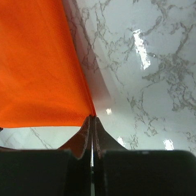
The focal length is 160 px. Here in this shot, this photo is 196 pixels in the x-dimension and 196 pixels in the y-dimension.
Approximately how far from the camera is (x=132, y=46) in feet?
0.40

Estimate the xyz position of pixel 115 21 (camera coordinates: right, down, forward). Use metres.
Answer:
(0.013, -0.058, 0.122)

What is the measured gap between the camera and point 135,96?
0.14 meters

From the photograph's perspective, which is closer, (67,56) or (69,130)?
(67,56)

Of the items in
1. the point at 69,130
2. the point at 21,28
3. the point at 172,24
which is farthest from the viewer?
the point at 69,130

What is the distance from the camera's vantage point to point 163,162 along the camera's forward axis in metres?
0.03

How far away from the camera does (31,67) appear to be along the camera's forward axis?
7.21 inches

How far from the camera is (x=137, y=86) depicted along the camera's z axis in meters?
0.14

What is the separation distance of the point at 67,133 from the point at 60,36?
0.13 metres

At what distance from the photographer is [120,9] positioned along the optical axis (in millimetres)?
116

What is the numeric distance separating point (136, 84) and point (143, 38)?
37 millimetres

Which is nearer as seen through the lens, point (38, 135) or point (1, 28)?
point (1, 28)

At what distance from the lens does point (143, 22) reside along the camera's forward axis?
0.367ft

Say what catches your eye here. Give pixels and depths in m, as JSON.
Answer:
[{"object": "orange cloth", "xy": [26, 69], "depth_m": 0.190}]

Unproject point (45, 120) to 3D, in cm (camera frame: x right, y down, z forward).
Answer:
(-6.7, 2.8, 20.2)

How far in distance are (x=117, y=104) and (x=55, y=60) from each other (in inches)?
3.01

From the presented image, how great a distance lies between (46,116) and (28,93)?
39mm

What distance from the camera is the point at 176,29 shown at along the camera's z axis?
103 mm
